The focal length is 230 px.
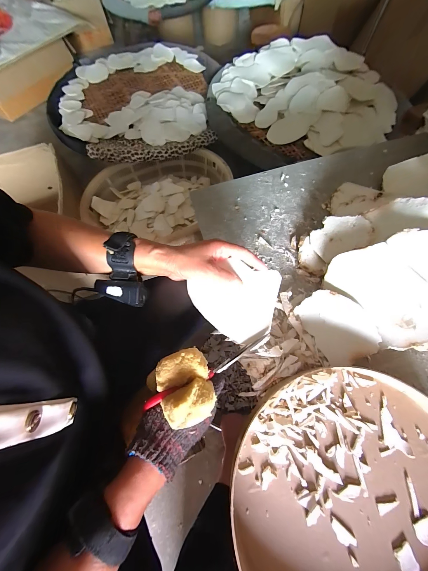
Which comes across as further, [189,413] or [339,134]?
[339,134]

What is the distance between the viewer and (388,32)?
112.0 centimetres

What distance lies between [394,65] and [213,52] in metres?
1.528

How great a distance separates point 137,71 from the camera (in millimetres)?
1286

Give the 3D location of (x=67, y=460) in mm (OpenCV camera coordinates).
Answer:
(-151, 180, 233)

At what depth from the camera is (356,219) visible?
0.377 meters

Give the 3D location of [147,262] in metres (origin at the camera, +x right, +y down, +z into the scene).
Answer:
(-0.090, -0.030, 0.304)

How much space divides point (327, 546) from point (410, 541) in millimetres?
96

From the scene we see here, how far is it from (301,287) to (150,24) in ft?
8.413

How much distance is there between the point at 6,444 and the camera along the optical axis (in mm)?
171

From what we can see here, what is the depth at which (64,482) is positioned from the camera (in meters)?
0.223

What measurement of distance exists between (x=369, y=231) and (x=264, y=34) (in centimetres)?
204.3

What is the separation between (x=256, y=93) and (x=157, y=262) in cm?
116.8

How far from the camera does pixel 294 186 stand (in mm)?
489

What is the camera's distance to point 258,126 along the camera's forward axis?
0.967m

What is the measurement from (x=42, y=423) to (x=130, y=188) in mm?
1035

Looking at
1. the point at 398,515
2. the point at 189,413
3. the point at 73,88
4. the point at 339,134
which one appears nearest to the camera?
the point at 189,413

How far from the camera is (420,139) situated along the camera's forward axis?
20.48 inches

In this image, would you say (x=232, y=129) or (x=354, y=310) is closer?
(x=354, y=310)

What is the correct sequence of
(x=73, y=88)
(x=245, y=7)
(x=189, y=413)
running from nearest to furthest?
1. (x=189, y=413)
2. (x=73, y=88)
3. (x=245, y=7)

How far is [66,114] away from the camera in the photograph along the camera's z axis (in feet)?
3.591

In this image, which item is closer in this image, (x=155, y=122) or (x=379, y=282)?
(x=379, y=282)

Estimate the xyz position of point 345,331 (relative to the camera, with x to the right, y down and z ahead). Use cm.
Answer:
(20.3, 7.1, 34.9)
